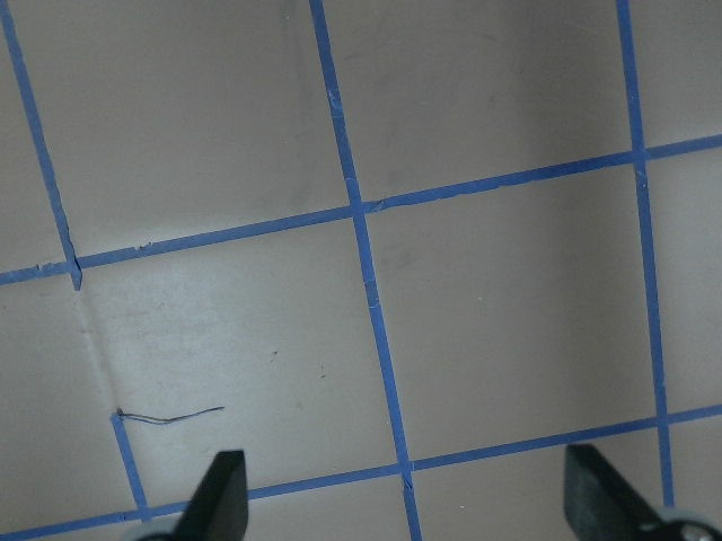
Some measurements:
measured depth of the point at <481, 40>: 42 centimetres
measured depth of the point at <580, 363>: 47 centimetres
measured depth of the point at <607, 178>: 44 centimetres
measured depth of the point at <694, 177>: 44 centimetres
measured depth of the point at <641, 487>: 49 centimetres
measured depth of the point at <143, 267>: 45 centimetres
